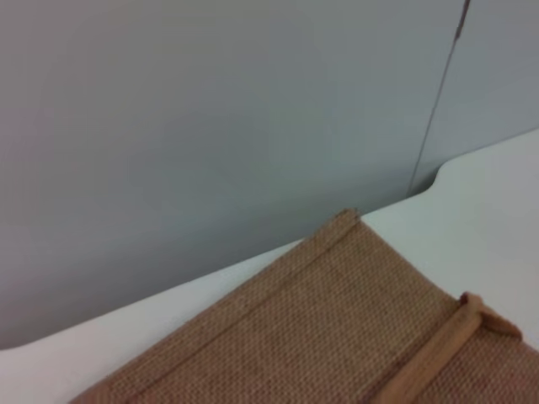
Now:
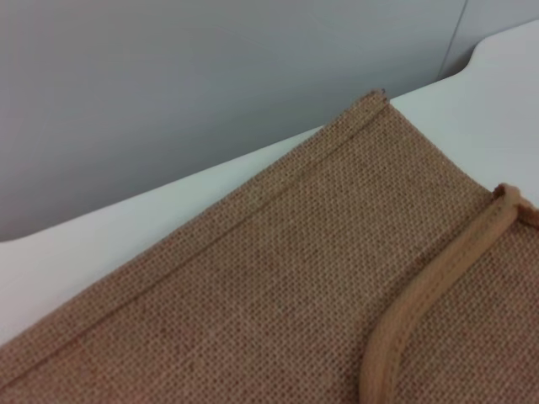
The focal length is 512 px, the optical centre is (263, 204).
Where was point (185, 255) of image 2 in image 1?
[175, 360]
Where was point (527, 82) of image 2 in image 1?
[487, 200]
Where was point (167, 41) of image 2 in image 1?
[165, 167]
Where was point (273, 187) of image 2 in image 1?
[258, 295]
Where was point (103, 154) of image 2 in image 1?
[102, 266]
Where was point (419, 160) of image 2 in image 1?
[390, 270]
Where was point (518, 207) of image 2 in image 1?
[481, 314]
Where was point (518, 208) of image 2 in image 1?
[481, 315]
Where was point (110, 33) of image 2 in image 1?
[117, 161]
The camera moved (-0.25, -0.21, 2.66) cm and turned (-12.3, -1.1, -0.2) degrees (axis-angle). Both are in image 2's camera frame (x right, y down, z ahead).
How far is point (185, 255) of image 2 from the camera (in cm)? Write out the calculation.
Same point in image 1: (175, 360)
Lens distortion: small
With the camera's turn undone = (175, 360) rotated by (12.3, 1.1, 0.2) degrees = (188, 245)
Disparity in y = 245 - 255 = -10 px
Pixels from centre = 245 - 204 = 41 px
Depth = (focal length * move down - pixels from centre * move ahead) / disparity = (512 * (-0.21) - 41 * 2.66) / (-10) = (-107.52 - 109.06) / (-10) = -216.58 / (-10) = 21.7 cm
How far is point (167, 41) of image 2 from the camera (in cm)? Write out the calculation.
Same point in image 1: (165, 167)
Lens distortion: small
With the camera's turn undone = (165, 167) rotated by (12.3, 1.1, 0.2) degrees = (172, 53)
Disparity in y = 53 - 41 = 12 px
Pixels from centre = 53 - 204 = -151 px
Depth = (focal length * move down - pixels from centre * move ahead) / disparity = (512 * (-0.21) - (-151) * 2.66) / 12 = (-107.52 - (-401.66)) / 12 = 294.14 / 12 = 24.5 cm
